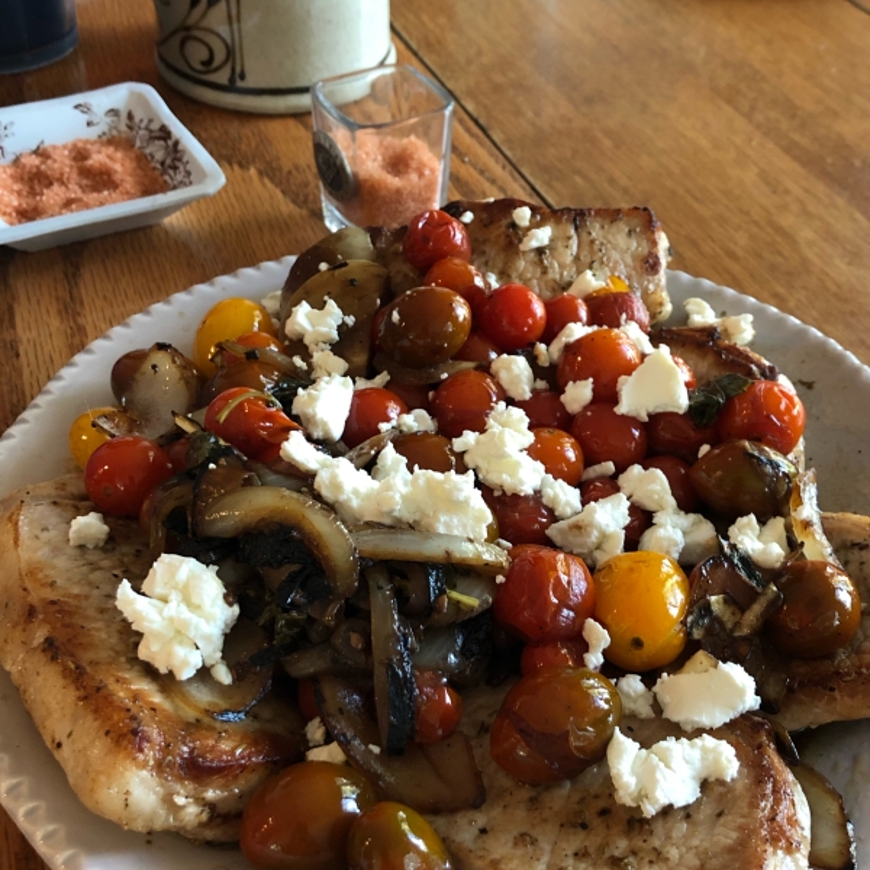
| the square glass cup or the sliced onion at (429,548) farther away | the square glass cup |
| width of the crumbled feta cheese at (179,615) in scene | 2.8 centimetres |
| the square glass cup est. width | 5.2 centimetres |
